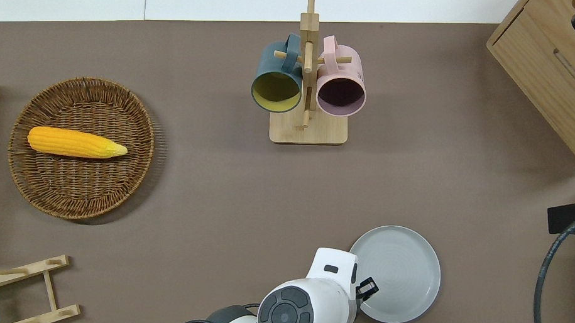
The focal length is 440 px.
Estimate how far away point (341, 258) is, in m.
0.660
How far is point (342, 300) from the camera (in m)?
0.612
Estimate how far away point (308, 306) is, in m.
0.513
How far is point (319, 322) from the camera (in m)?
0.520
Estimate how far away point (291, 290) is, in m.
0.526
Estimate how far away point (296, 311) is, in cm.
51.0
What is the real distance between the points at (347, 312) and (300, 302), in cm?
12.4
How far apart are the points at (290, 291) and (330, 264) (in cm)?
14.5
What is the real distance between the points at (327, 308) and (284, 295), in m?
0.058
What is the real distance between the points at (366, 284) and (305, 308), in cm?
26.7
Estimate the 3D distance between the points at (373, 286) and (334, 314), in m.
0.206
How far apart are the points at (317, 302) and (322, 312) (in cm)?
1.2
